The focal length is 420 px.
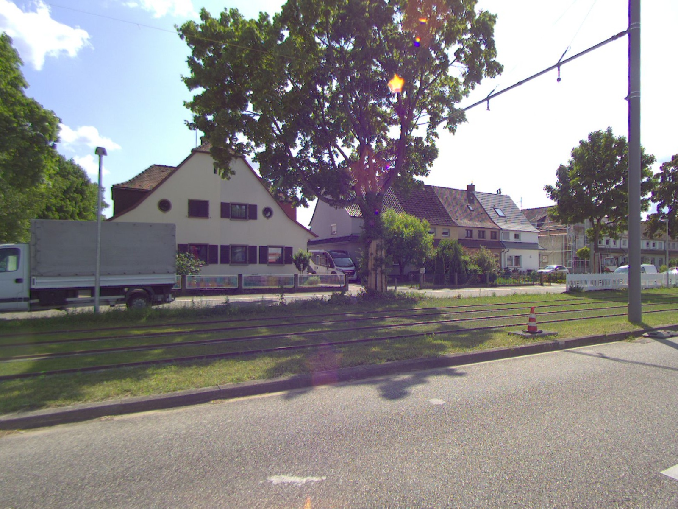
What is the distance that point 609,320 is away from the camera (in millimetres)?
10321

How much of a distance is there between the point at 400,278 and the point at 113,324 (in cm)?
2623

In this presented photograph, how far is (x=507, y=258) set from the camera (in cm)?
4756

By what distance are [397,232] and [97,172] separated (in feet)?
81.1

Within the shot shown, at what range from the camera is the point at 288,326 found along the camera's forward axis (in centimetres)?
1029

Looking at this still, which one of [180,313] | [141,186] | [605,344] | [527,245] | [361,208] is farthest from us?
[527,245]

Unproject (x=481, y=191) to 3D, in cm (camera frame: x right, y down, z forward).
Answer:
(1777, -754, 5106)

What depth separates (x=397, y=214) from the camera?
3624 cm

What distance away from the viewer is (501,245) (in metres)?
46.2

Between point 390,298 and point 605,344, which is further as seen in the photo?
point 390,298

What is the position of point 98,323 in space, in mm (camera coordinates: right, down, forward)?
(-5922, 1650, 10682)

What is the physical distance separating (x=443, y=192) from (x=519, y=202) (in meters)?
20.0

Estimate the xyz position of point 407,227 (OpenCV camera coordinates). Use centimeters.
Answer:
(569, -217, 3408)

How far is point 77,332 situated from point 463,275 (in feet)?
93.6

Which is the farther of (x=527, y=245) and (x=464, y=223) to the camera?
(x=527, y=245)

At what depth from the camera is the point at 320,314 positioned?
41.4ft

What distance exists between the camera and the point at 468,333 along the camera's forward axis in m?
8.52

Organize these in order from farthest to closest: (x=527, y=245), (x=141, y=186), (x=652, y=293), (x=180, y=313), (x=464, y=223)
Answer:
(x=527, y=245)
(x=464, y=223)
(x=141, y=186)
(x=652, y=293)
(x=180, y=313)

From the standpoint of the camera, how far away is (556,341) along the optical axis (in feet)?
25.8

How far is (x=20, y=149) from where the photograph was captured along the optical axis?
12263 mm

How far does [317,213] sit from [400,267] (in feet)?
39.2

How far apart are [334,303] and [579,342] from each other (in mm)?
8203
